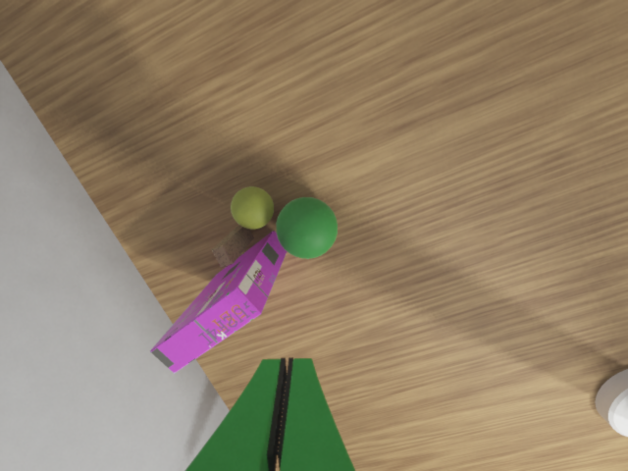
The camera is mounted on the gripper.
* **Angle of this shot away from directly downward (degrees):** 19 deg
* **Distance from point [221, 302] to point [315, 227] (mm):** 94 mm
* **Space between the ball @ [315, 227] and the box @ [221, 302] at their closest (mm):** 8 mm
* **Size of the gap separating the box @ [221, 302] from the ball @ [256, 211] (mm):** 12 mm
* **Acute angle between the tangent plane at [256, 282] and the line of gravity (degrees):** 0 deg
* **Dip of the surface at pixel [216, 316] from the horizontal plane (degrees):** 0 deg
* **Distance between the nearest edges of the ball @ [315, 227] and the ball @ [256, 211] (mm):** 7 mm
